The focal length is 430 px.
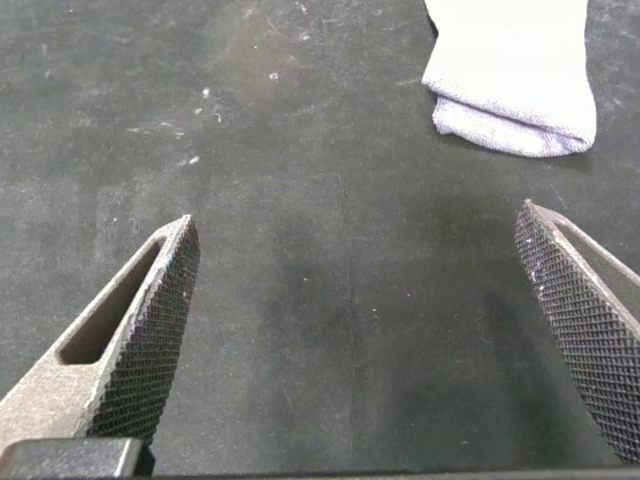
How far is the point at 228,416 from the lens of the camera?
0.176 meters

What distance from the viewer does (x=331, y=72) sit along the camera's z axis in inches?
10.01

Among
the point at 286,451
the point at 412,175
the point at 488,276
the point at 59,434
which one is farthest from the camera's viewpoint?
the point at 412,175

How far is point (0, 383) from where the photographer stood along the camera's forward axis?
18.7 centimetres

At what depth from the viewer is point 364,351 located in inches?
7.30

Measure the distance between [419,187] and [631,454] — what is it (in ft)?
0.509

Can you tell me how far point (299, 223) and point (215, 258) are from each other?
0.143 feet

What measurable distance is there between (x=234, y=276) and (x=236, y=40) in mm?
157

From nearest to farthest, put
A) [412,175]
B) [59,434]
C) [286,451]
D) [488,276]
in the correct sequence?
[59,434] < [286,451] < [488,276] < [412,175]

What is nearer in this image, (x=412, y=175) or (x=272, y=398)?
(x=272, y=398)

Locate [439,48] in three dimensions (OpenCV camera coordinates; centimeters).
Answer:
(6.3, -10.1, 22.6)

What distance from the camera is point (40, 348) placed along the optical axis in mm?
192

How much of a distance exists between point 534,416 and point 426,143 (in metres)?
0.139

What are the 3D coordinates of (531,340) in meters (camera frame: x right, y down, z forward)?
(0.092, 0.044, 0.186)

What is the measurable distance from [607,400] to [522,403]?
0.099 meters

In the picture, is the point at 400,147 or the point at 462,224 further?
the point at 400,147

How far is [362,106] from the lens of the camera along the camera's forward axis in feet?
0.795

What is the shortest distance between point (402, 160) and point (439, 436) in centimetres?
13.2

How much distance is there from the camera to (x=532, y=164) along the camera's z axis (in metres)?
0.223

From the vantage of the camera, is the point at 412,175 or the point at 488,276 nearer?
the point at 488,276

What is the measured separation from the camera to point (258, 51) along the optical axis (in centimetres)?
26.4

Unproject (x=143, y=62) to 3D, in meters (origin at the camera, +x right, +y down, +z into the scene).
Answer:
(-0.109, -0.110, 0.264)

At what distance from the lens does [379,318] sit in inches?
7.54
